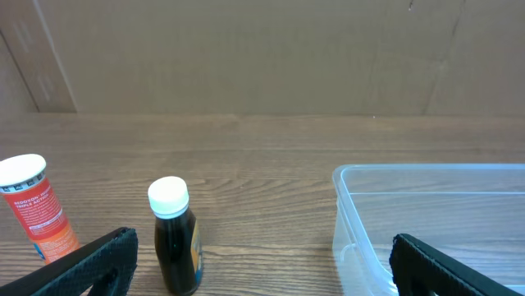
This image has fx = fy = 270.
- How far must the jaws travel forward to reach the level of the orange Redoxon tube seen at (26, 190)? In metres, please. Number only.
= 0.083
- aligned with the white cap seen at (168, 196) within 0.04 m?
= No
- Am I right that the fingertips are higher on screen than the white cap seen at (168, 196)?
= No
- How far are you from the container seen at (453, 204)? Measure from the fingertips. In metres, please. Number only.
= 0.293
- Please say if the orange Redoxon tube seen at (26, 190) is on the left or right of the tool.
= left
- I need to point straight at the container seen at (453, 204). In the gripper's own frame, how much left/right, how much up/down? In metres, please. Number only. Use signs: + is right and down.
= (0.212, 0.113)
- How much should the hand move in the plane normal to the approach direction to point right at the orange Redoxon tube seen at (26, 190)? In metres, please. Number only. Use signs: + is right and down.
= (-0.167, 0.036)
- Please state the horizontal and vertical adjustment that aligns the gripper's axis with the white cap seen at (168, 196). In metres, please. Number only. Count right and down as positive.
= (-0.071, 0.048)
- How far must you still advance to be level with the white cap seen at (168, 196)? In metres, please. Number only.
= 0.094
